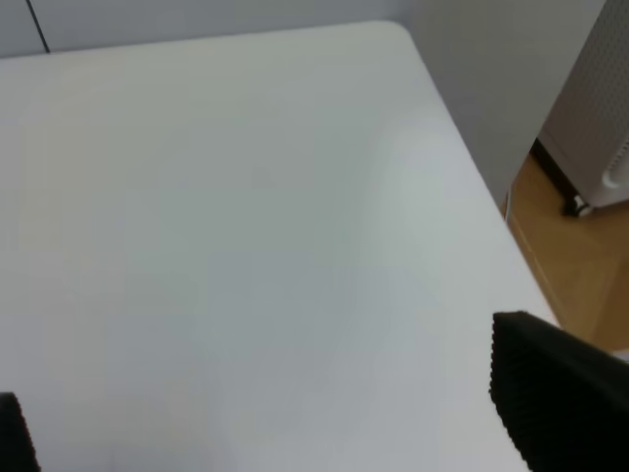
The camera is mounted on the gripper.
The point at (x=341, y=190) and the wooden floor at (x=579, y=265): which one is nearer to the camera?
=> The point at (x=341, y=190)
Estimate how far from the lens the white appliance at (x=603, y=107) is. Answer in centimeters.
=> Approximately 121.3 cm
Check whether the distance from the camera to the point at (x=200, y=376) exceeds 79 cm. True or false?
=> False
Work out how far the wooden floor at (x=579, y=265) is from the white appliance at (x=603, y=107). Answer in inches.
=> Approximately 13.6 in
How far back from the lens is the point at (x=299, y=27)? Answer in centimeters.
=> Approximately 65.7 cm
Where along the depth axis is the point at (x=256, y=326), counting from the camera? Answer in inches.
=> Approximately 16.5 in
